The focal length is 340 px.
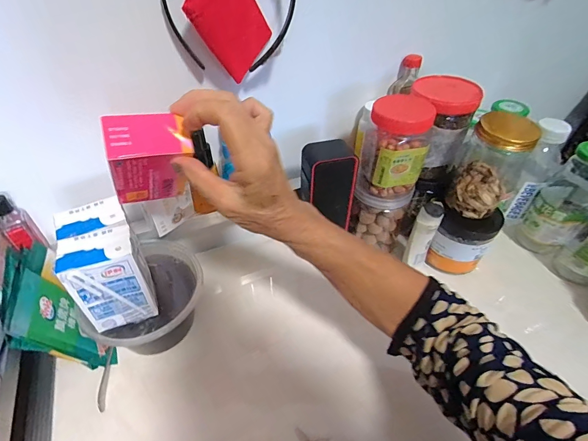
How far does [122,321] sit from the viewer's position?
0.34m

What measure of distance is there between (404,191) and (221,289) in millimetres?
283

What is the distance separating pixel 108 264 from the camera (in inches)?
11.36

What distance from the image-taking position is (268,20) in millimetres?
363

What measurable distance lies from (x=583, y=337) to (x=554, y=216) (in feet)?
0.52

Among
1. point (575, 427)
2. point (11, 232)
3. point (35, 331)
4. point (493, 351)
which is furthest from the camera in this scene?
point (11, 232)

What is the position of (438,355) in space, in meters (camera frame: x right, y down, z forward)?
(0.124, 0.117, 0.303)

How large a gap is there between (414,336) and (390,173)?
19.5cm

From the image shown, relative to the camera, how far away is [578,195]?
53.1 centimetres

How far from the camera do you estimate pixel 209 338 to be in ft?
1.41

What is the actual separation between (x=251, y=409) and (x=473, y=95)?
451mm

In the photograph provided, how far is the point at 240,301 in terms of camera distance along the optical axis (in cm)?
46.4

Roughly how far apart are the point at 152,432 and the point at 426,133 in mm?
455

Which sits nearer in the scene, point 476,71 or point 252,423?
point 252,423

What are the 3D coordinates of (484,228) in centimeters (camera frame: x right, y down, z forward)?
(25.0, 1.1, 46.7)

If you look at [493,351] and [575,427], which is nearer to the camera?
[575,427]

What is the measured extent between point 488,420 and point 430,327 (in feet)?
0.24

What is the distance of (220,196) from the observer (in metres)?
0.25

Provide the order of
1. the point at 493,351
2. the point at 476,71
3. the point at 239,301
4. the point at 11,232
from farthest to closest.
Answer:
the point at 476,71, the point at 239,301, the point at 11,232, the point at 493,351

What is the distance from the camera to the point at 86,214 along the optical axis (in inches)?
12.69

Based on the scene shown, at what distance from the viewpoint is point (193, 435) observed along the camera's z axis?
353 millimetres

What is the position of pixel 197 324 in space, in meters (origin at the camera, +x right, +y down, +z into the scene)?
(-0.130, 0.139, 0.440)

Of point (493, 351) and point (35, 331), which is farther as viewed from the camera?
point (35, 331)
